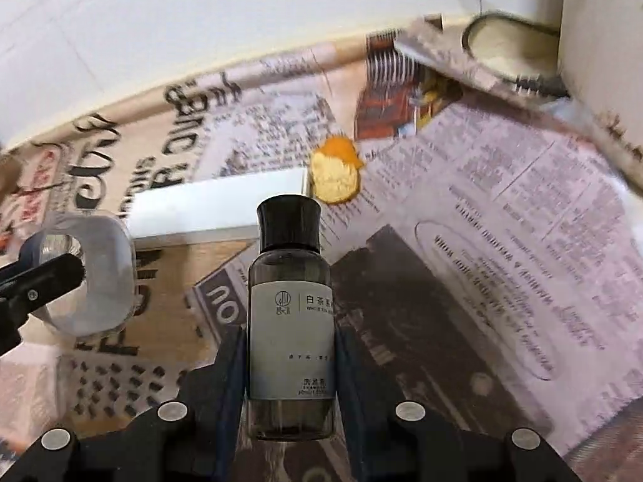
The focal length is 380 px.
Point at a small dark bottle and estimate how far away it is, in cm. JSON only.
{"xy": [290, 300], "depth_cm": 11.2}
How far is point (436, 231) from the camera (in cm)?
24.3
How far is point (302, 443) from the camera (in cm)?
19.5
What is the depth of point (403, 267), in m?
0.237
